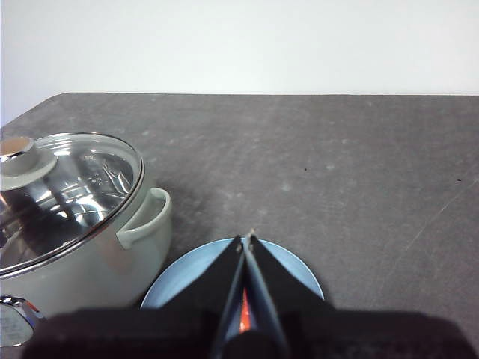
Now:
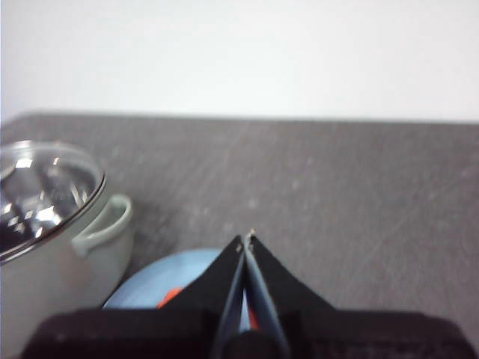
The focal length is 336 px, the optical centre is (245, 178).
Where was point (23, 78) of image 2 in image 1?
[52, 58]
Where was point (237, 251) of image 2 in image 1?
on the gripper
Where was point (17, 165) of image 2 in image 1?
[56, 155]
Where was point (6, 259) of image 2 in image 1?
[57, 255]
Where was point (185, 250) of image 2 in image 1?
[222, 236]
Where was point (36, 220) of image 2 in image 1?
[76, 203]
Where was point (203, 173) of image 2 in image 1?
[235, 155]
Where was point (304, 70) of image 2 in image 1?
[338, 42]
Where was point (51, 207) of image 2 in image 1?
[91, 194]
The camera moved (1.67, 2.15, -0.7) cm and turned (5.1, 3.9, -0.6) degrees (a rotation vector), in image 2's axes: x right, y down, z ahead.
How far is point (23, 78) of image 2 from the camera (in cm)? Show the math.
Same point in image 1: (52, 58)
Lens distortion: small
Corrected for the turn = (52, 58) rotated by (-5.1, -3.9, 0.6) degrees = (28, 84)
Shift in y = 84 - 78 = 6 px, too small to triangulate
Depth by eye ~ 92.1 cm
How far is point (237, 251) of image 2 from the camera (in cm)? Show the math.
Same point in image 1: it moves with the camera, so can't triangulate
Depth by eye ~ 11.0 cm
